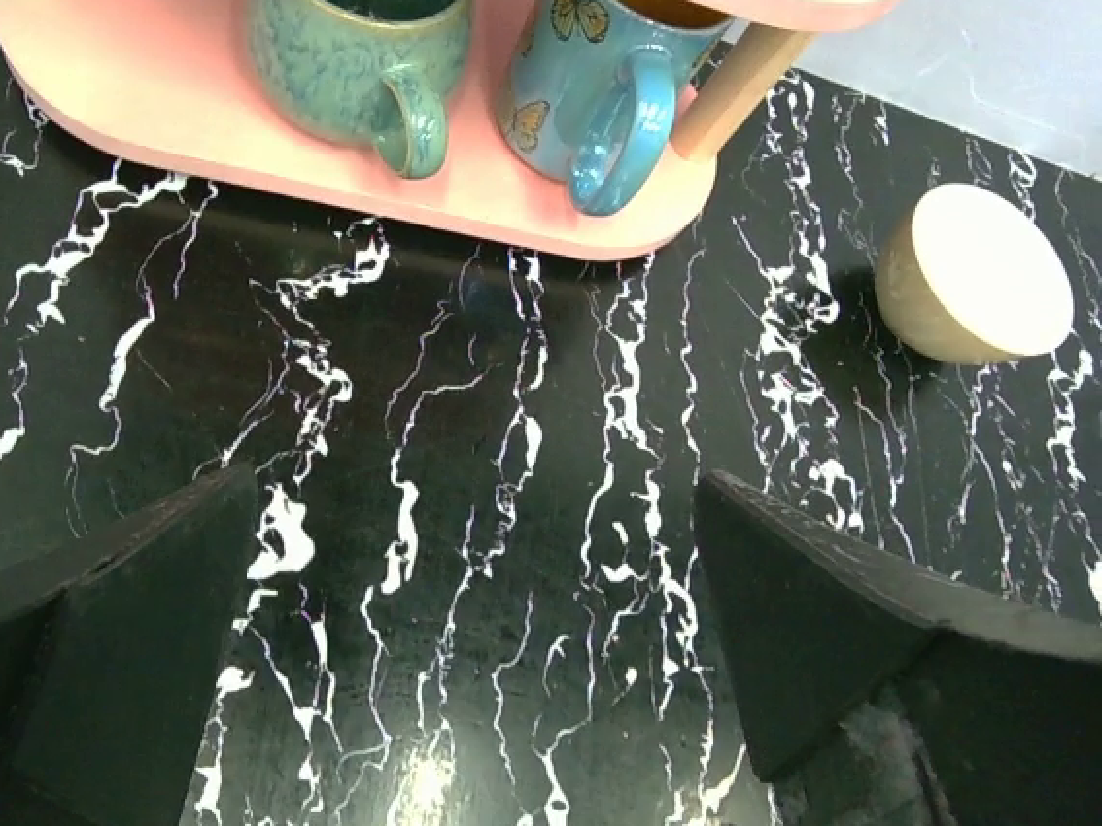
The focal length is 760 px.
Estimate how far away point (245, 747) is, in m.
0.301
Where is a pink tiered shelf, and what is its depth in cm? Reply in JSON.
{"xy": [150, 88], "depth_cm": 36.5}
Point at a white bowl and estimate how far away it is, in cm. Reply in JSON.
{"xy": [976, 273], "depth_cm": 43.9}
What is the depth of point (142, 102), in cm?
36.1
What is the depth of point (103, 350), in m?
0.343
